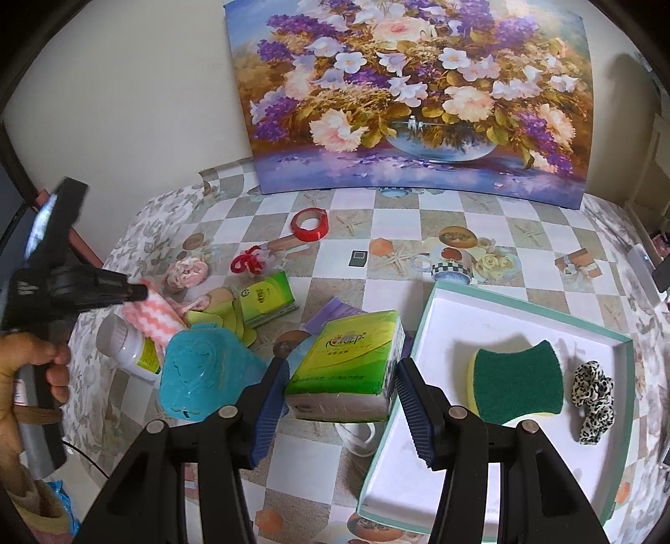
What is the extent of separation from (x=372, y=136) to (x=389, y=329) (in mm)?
323

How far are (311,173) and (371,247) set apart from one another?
177 mm

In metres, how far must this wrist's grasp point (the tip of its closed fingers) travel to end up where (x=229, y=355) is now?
0.104

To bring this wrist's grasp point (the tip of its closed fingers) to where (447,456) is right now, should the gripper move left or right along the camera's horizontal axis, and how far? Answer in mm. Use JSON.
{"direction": "right", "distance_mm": 32}

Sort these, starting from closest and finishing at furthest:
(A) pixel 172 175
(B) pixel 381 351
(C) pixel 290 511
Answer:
(B) pixel 381 351 → (C) pixel 290 511 → (A) pixel 172 175

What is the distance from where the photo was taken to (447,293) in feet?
0.828

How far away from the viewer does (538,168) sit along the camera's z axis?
10.97 inches

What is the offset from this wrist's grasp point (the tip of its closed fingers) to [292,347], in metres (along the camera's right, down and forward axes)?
(-0.052, 0.020, 0.141)

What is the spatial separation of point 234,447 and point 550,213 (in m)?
0.477

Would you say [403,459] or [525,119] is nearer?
[403,459]

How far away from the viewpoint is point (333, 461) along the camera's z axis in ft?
0.658

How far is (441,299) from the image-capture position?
0.858 feet

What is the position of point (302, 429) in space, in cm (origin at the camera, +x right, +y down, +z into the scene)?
(-3.5, 13.0, 22.2)

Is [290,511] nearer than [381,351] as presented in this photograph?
No

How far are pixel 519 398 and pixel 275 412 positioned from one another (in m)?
0.200

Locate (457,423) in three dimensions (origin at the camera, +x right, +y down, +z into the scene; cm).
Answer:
(3.8, 4.1, 6.9)

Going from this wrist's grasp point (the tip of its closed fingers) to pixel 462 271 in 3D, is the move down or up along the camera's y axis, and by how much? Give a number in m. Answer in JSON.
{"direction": "up", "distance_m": 0.064}

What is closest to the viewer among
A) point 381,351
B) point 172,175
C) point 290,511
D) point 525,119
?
point 381,351

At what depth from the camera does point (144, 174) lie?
1.721 feet

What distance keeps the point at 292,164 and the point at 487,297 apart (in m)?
0.348

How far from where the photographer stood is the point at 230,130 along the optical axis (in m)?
0.431

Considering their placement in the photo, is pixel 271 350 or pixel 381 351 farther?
pixel 271 350

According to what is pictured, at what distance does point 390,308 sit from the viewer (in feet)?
0.894

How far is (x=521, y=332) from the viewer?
8.84 inches

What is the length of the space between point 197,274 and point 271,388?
28.3 centimetres

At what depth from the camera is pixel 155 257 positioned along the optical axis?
1.351 feet

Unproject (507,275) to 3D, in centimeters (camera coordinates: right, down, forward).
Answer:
(20.3, -2.3, 26.3)
